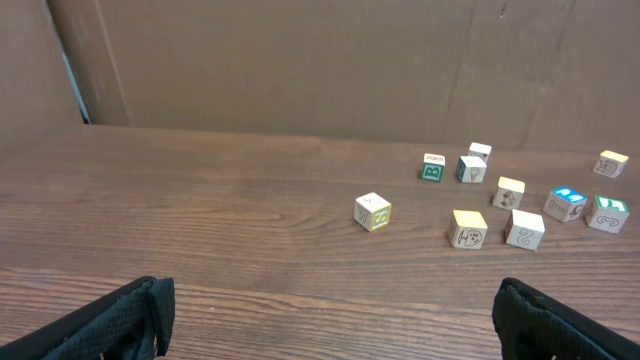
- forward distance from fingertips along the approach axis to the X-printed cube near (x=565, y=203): 0.275 m.
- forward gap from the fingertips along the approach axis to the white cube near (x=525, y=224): 0.225 m.
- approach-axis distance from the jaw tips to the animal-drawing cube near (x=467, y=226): 0.220 m.
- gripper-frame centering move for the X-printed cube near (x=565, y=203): 0.302 m right, then 0.128 m down.
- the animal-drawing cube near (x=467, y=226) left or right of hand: Right.
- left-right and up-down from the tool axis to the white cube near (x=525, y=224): 0.223 m right, then 0.126 m down.
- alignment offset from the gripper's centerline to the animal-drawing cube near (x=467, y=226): 0.157 m right, then 0.125 m down.
